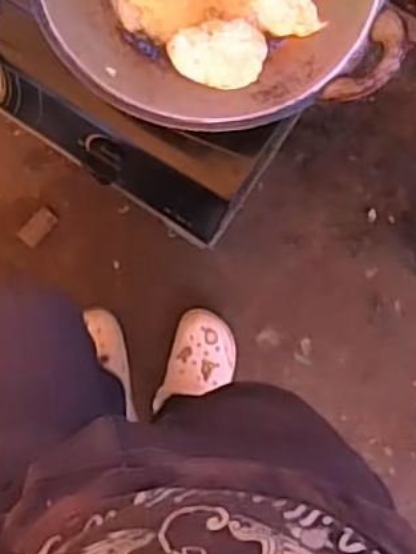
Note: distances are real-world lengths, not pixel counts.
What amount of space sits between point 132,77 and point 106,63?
1.07 inches

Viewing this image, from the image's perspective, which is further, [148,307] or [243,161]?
[148,307]

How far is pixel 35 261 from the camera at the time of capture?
4.428ft

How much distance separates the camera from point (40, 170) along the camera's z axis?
4.347ft

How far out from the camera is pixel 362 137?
1.342 metres

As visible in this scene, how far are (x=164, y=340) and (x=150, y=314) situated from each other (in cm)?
5.3

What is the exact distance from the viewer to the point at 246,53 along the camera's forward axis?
2.266 feet

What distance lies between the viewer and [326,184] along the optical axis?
1351 millimetres

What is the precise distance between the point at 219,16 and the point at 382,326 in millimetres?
797

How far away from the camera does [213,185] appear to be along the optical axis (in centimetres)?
75.0

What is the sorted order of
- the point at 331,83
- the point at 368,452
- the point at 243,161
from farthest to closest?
the point at 368,452 > the point at 243,161 > the point at 331,83

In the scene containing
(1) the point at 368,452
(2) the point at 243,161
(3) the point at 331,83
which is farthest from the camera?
(1) the point at 368,452

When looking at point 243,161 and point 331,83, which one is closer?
point 331,83

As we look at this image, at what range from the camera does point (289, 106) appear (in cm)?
64.9

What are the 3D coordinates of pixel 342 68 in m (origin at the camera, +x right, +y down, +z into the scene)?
(0.120, -0.187, 0.648)

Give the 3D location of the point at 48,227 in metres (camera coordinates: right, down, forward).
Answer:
(-0.290, -0.091, 1.345)

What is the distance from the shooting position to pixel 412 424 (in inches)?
53.85

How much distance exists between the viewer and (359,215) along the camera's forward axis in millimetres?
1364

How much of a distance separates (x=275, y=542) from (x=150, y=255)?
101.2 centimetres

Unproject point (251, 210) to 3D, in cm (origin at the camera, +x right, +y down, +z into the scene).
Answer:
(7.9, -12.2, 134.2)

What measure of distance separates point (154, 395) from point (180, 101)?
750mm

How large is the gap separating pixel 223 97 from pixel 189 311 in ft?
2.331
